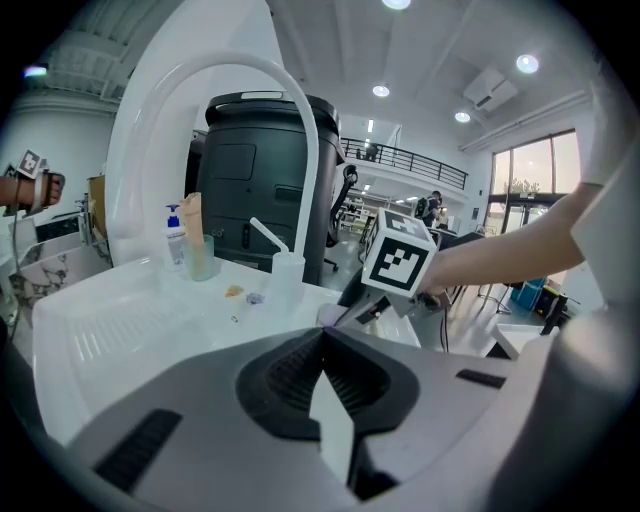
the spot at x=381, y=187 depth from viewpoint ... 5.309 m
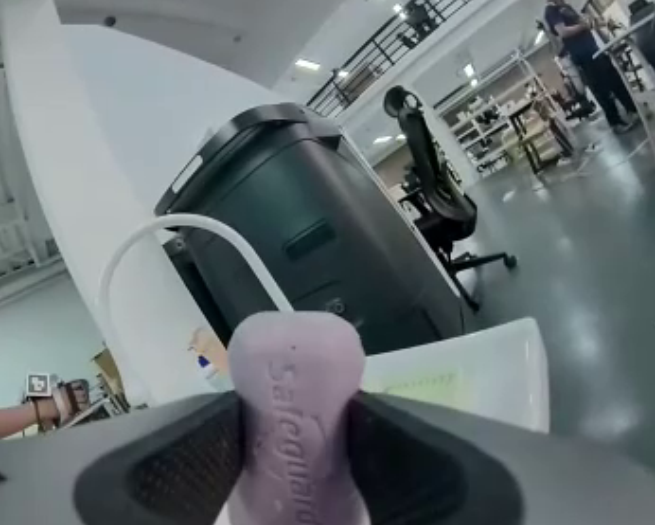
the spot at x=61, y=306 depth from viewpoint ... 2.537 m
